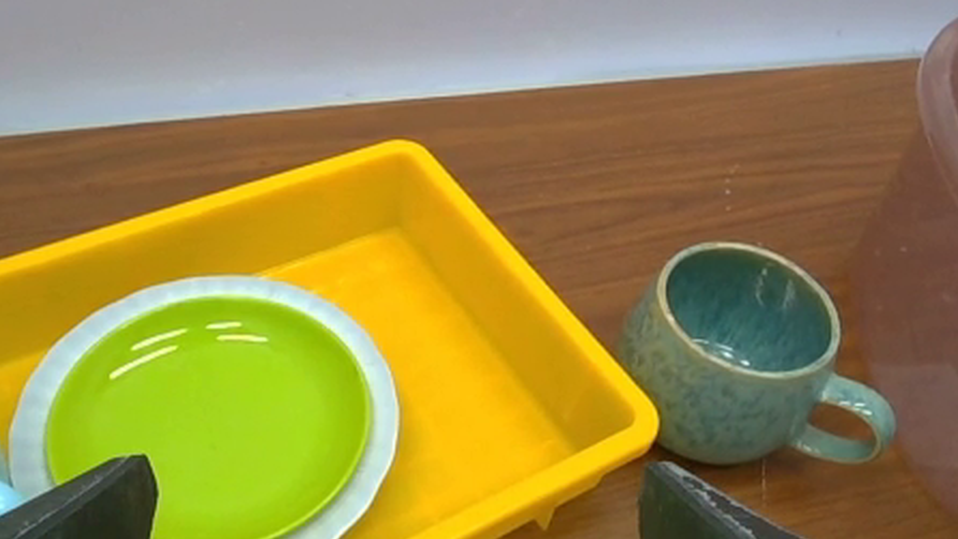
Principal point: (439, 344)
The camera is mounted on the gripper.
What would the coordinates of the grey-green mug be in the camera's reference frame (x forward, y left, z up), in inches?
[19.0, -6.7, 0.2]
